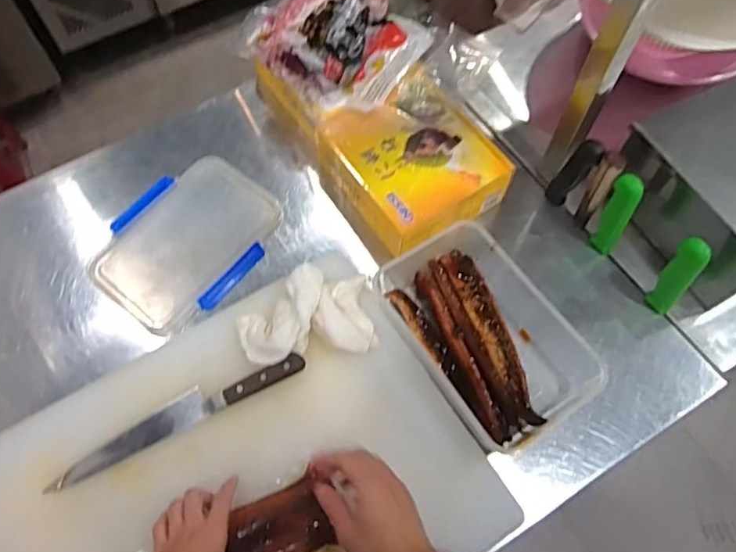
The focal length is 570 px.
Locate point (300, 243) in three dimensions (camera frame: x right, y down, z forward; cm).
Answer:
(-9.6, -4.6, 79.3)

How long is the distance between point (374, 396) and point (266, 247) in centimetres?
25.7

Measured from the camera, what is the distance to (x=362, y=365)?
0.686 m

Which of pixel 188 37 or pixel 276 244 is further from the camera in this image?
pixel 188 37

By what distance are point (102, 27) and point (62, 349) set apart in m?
1.464

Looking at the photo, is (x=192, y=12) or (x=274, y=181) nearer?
(x=274, y=181)

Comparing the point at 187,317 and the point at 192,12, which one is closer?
the point at 187,317

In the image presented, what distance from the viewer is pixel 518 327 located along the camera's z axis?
2.420ft

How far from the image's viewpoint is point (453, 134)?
2.537ft

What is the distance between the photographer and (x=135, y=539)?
59.5cm

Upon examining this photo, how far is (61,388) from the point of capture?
0.685m

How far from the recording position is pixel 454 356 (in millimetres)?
688

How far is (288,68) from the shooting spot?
0.768 meters

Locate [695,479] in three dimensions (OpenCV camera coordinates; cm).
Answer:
(79.2, 49.3, 144.0)

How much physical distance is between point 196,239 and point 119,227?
0.119 metres

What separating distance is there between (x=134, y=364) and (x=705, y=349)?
721 mm

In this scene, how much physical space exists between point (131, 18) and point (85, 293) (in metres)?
1.437

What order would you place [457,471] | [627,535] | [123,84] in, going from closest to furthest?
[457,471], [627,535], [123,84]

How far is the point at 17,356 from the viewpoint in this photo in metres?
0.704

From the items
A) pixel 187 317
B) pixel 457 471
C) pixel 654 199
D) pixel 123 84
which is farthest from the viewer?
pixel 123 84

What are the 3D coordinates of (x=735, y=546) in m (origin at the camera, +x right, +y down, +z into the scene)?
(0.873, 0.645, 1.424)

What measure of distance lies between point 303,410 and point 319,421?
22 mm

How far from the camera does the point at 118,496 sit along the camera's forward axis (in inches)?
24.28
